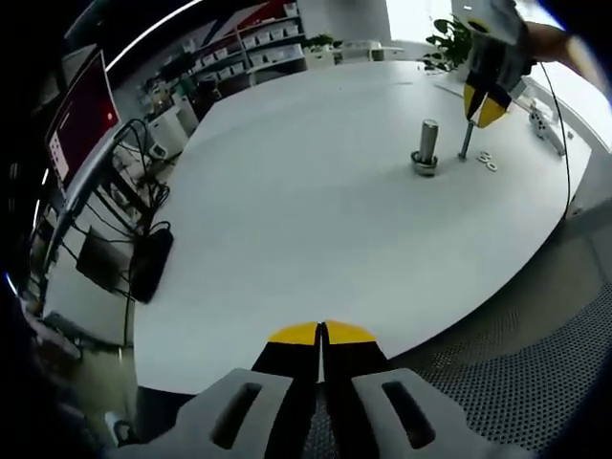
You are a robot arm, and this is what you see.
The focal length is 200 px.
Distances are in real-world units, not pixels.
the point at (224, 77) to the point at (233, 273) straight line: 5196 millimetres
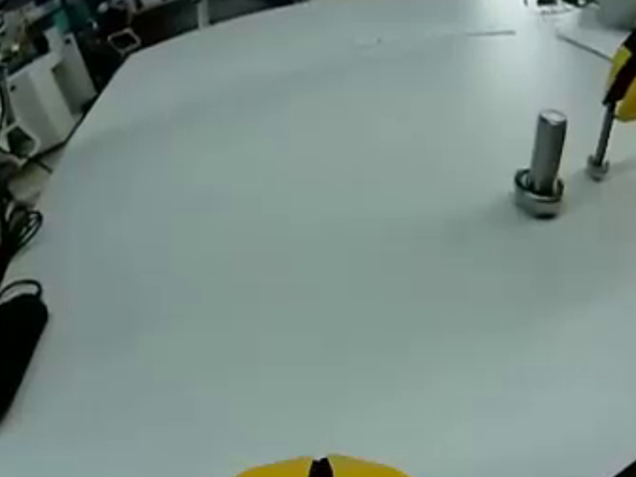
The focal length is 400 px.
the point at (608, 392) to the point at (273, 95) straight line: 435 millimetres
